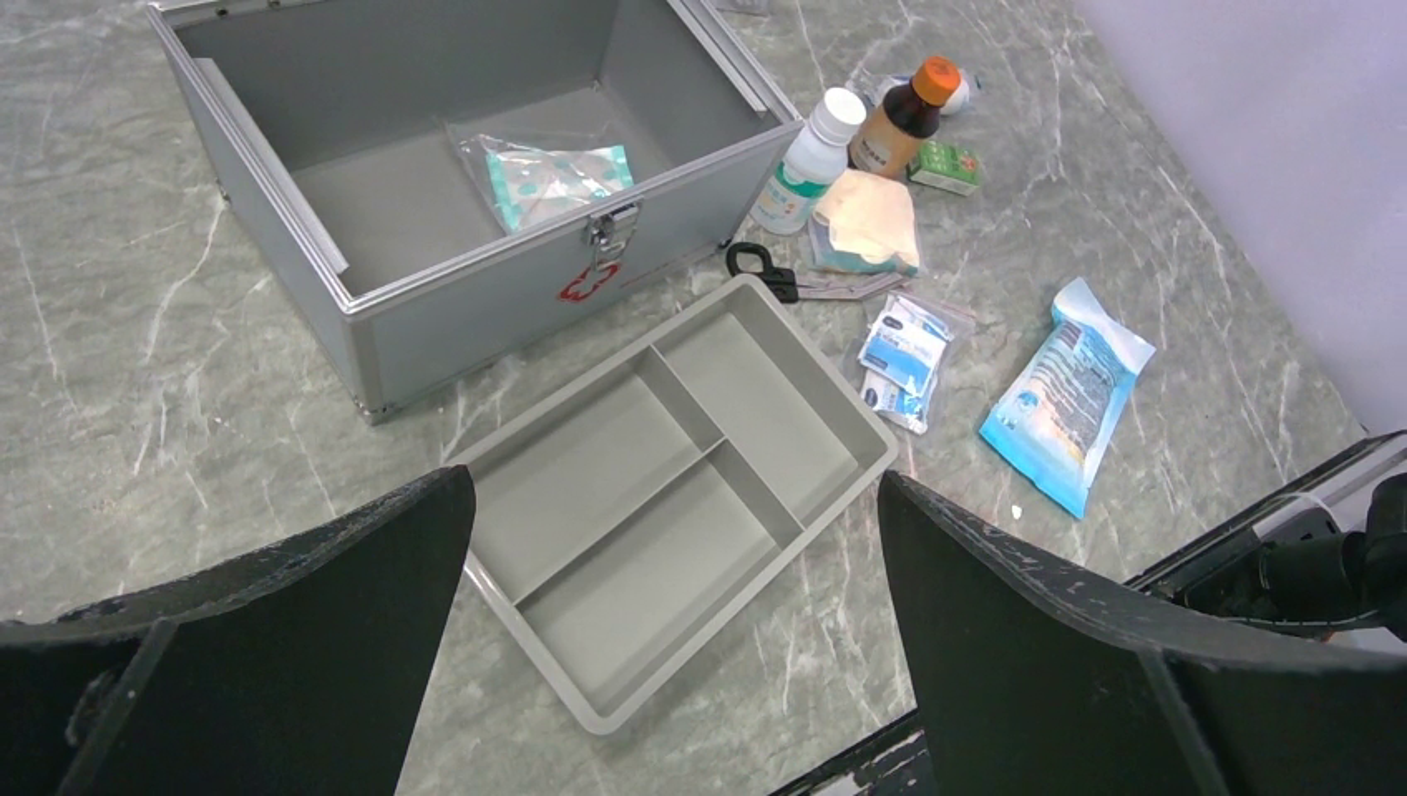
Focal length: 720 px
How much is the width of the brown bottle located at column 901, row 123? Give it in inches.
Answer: Roughly 1.7in.
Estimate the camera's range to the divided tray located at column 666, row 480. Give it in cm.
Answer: Roughly 40.4cm.
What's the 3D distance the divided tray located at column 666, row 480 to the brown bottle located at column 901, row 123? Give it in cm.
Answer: 30.1cm
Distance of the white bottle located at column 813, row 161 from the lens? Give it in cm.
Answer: It's about 44.6cm away.
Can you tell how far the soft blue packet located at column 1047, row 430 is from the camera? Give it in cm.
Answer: I'd estimate 50.2cm.
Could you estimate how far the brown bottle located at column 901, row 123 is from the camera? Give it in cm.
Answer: Maybe 49.7cm.
